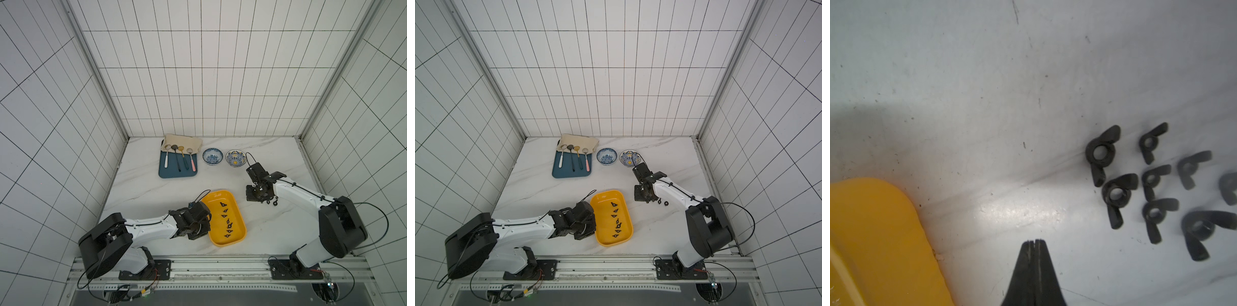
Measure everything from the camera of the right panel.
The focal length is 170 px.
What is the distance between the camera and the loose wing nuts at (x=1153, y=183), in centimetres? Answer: 12.6 cm.
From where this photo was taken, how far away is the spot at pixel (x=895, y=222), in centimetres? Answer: 12.5 cm.
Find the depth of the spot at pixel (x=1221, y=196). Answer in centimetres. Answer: 12.6 cm.
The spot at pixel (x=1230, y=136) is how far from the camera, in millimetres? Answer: 118 mm.
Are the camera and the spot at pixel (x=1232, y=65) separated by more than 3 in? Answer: Yes.
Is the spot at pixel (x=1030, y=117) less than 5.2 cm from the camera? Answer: No.
